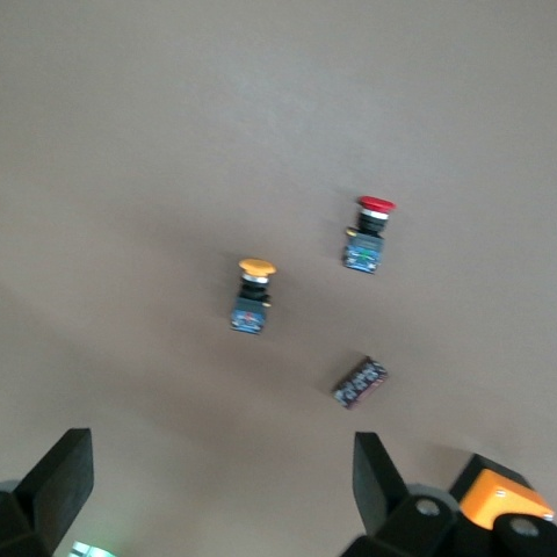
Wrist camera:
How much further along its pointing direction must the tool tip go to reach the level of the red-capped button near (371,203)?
32.0 centimetres along the approach axis.
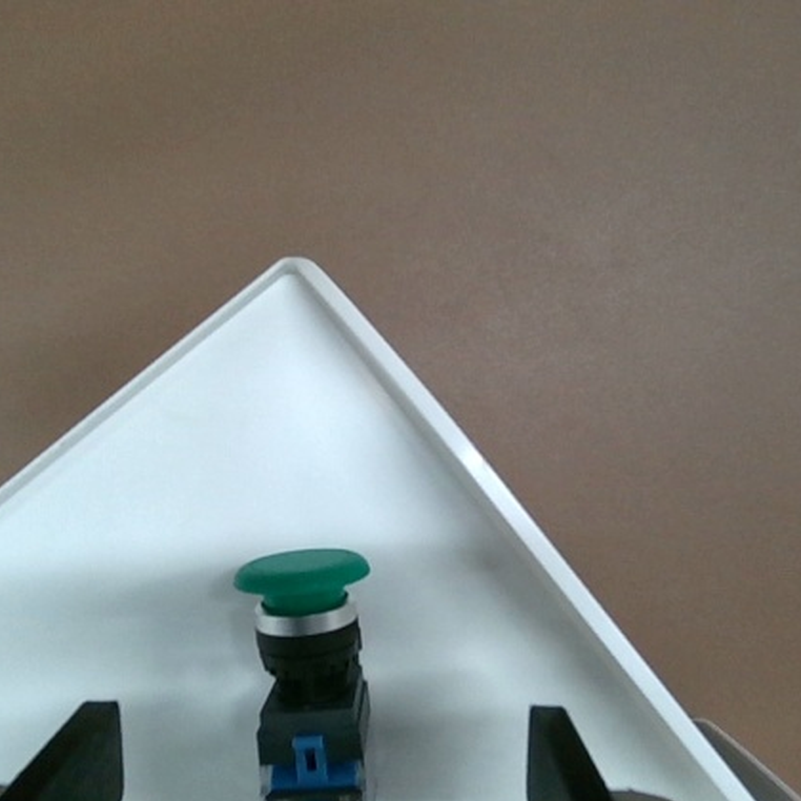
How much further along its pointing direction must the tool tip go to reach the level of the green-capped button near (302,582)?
5.0 centimetres along the approach axis.
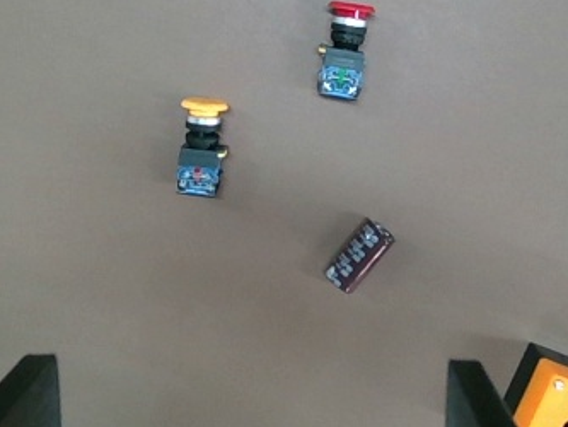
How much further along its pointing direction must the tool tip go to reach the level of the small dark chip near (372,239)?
38.8 centimetres along the approach axis.
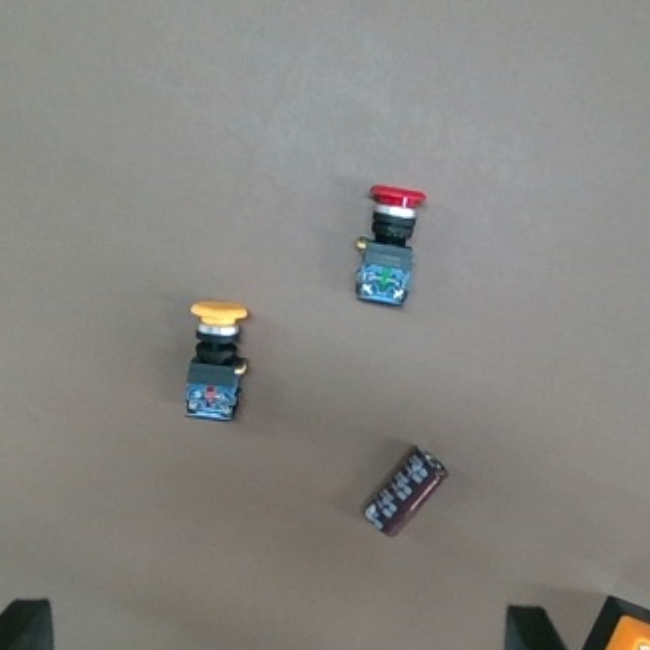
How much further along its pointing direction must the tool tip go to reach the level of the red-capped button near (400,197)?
36.2 centimetres along the approach axis.
